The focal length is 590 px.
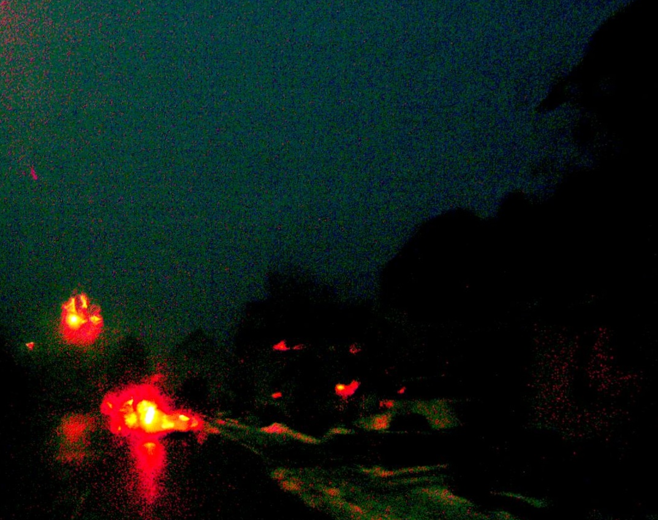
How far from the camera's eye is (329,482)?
32.3 feet

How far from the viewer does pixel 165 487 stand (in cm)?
894

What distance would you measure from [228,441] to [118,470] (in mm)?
7035

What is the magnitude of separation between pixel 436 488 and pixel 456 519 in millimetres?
2394

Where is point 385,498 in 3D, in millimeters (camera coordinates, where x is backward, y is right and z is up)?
(-8082, 798, -3167)

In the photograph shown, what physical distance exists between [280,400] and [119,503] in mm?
34345

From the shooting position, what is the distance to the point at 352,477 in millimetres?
10945

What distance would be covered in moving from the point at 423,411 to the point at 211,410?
74.3ft

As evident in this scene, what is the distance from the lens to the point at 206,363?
71352 mm

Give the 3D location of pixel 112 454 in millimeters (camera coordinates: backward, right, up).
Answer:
(-13659, -5313, -4650)

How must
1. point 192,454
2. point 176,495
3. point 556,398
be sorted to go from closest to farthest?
point 176,495, point 556,398, point 192,454

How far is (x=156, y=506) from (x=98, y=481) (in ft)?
9.48

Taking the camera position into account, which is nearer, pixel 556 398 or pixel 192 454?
pixel 556 398

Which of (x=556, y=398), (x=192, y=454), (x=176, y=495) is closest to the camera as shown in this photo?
(x=176, y=495)

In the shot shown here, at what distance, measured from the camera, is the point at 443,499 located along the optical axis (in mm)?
8182

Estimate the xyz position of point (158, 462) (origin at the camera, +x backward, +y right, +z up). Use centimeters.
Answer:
(-1227, -369, -431)

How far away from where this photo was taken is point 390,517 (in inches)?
264

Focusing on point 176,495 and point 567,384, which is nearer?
point 176,495

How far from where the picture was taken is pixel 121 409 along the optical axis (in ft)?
106

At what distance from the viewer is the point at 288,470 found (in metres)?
11.3

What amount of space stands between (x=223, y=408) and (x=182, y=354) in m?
38.5

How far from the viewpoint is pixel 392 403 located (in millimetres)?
13231
